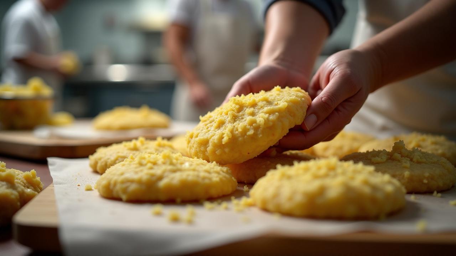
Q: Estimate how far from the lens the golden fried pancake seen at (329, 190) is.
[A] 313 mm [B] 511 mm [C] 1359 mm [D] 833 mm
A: B
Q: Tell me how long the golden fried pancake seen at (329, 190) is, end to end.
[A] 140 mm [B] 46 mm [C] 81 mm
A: A
